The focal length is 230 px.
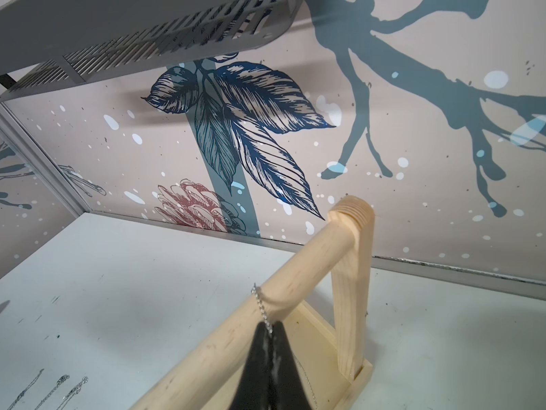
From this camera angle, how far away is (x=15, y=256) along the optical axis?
619 mm

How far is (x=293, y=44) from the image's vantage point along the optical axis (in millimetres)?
274

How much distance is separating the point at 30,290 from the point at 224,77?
60.5 cm

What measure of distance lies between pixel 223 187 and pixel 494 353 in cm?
45.3

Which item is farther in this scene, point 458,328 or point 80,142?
point 80,142

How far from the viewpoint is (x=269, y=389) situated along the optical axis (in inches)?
2.68

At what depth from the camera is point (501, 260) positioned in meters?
0.340

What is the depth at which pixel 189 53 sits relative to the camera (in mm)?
163

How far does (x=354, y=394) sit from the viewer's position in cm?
26.3

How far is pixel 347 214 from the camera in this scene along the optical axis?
4.94 inches

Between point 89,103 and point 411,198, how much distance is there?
61.4cm

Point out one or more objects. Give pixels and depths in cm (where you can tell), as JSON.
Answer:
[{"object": "round crossbar", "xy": [227, 340], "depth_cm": 9.8}, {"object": "thin silver necklace", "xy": [260, 304]}]

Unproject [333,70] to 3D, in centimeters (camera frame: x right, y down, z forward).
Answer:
(7.3, -15.1, 27.6)

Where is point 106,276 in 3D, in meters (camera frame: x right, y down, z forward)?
(-0.354, 0.143, 0.486)

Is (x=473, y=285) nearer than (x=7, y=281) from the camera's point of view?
Yes

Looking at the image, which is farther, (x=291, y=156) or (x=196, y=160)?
(x=196, y=160)

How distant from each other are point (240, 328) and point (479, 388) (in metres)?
0.313

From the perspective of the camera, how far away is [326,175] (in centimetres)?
36.6
